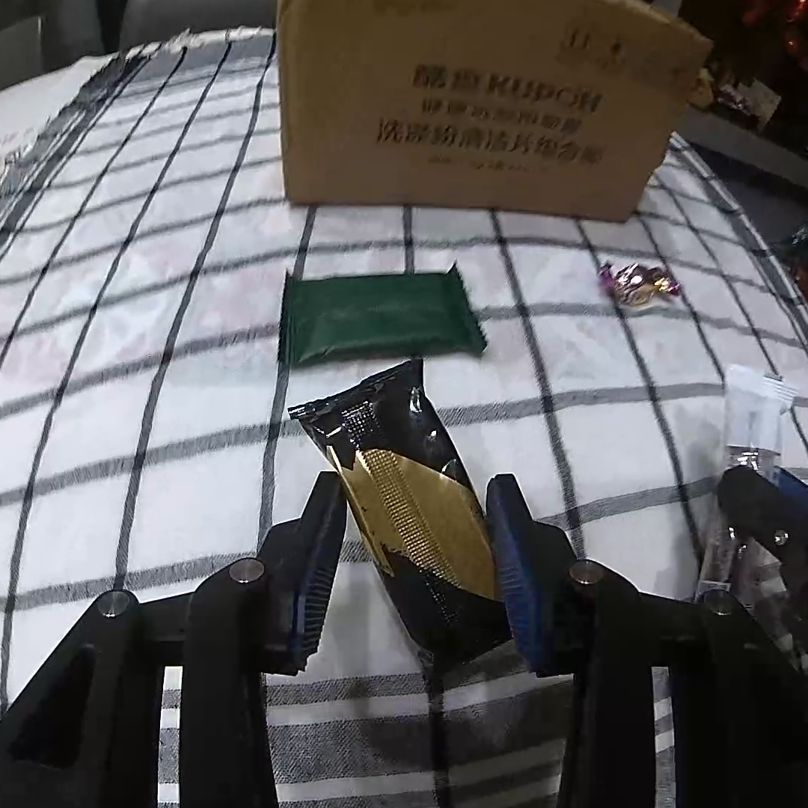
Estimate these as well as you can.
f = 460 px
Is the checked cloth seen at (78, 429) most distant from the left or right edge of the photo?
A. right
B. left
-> A
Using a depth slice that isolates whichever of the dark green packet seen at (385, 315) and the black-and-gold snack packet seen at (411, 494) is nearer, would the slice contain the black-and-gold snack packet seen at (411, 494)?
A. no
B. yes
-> B
